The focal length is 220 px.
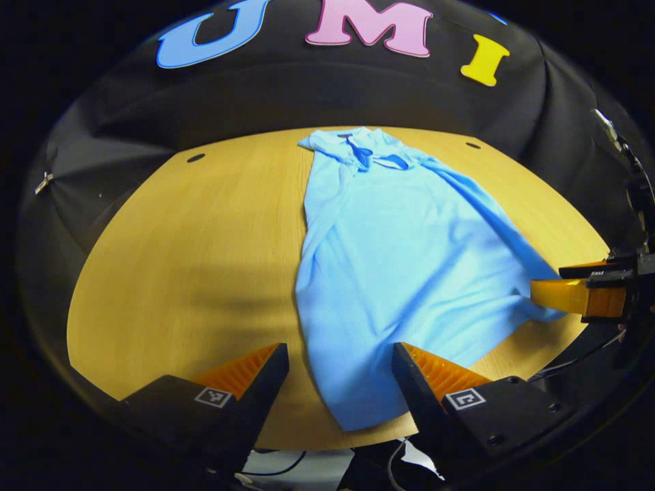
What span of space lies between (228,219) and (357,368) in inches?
9.34

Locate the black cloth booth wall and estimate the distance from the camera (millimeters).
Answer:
(330,95), 470 millimeters

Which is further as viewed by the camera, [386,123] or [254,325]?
[386,123]

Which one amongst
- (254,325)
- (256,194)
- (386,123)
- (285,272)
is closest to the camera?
(254,325)

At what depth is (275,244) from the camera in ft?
0.742

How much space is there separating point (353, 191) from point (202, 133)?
22.00 inches

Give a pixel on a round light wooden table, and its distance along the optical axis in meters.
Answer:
[194, 259], 0.214 meters

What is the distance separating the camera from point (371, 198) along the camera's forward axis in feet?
0.908

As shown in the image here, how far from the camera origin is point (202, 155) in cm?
47.2

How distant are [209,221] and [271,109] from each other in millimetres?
452

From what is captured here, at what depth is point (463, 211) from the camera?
25.4cm

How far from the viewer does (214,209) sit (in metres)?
0.281

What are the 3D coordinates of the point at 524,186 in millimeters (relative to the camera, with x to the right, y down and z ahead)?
(457, -165, 343)

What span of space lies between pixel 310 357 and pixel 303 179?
281 mm

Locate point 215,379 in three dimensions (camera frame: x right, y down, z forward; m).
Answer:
(-0.058, 0.073, 0.078)

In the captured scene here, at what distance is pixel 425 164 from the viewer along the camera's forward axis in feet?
1.147

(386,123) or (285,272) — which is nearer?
(285,272)

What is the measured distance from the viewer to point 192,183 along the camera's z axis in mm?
356

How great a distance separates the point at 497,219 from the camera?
0.750 feet
